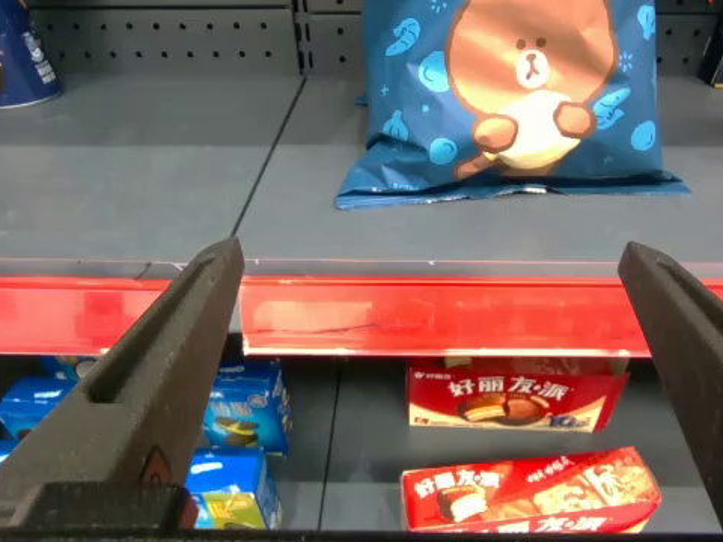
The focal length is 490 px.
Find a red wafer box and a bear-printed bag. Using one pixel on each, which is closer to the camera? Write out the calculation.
Red wafer box: pixel (585, 491), depth ≈ 46.6 cm
Bear-printed bag: pixel (511, 89), depth ≈ 26.2 cm
Comparison: 26.2 < 46.6
Closer to the camera: bear-printed bag
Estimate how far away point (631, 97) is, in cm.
26.0
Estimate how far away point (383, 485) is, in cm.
58.0
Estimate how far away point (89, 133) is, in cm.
36.7
